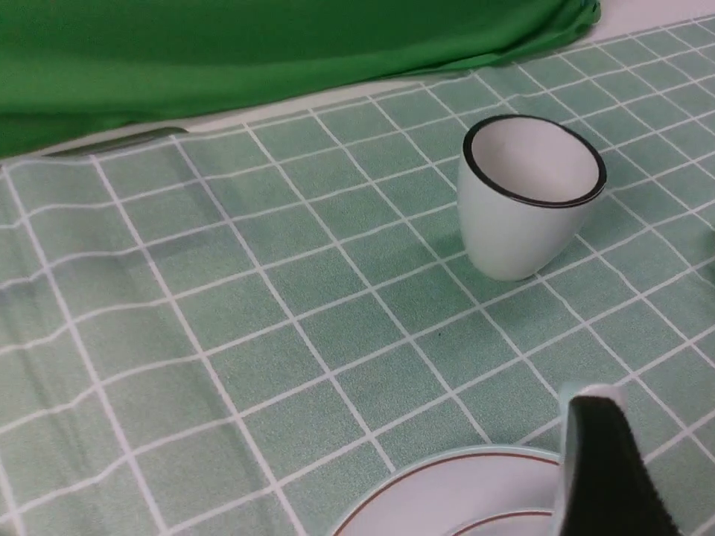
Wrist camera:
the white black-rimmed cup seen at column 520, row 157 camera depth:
14.9 inches
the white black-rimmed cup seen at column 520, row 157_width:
2.8 inches
